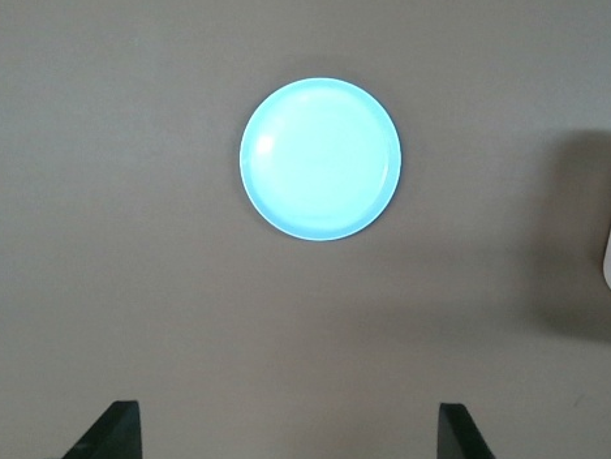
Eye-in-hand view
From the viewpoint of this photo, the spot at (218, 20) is 0.588 meters away.
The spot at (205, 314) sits 0.621 meters from the camera.
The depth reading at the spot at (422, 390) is 0.629 meters.
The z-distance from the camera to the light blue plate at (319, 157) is 0.596 meters.
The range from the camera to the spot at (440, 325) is 0.621 meters.
